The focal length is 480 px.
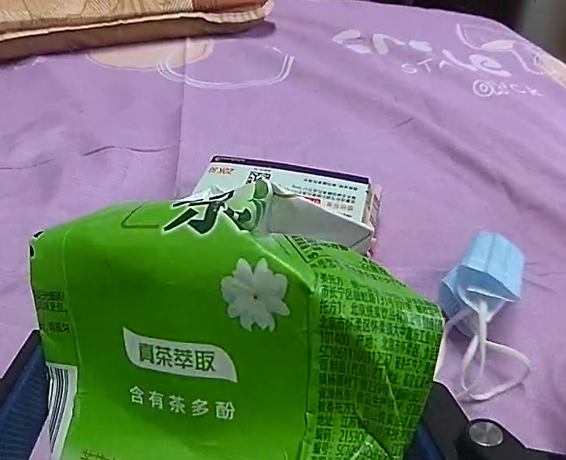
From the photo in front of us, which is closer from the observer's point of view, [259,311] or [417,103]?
[259,311]

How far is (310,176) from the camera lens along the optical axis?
0.934 feet

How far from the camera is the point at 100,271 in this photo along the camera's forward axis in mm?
83

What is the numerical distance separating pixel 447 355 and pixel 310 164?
0.17 meters

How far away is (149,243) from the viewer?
3.19 inches

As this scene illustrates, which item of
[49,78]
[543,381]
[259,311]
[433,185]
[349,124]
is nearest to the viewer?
[259,311]

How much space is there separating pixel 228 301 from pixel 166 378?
0.065ft

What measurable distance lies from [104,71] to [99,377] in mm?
434

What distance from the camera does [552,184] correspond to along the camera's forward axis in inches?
13.34

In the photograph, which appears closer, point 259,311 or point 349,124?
point 259,311

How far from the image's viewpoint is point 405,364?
0.258 ft

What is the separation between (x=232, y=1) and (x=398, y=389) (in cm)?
55.6

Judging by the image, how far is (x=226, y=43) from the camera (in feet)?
1.75

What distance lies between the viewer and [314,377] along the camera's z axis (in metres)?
0.08

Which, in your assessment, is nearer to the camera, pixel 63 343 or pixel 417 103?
pixel 63 343

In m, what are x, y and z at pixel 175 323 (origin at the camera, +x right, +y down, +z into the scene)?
(-0.018, 0.016, 0.081)

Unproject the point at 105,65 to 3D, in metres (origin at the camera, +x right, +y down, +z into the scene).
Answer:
(-0.184, -0.174, 0.465)

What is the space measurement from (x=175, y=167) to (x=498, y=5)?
1.69m

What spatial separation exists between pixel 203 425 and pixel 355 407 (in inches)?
1.08

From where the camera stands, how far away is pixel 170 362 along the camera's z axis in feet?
0.27

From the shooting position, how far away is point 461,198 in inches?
12.64

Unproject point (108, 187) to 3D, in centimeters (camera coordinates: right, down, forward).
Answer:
(-11.1, -2.7, 29.4)

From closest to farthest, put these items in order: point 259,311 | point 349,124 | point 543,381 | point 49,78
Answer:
point 259,311, point 543,381, point 349,124, point 49,78
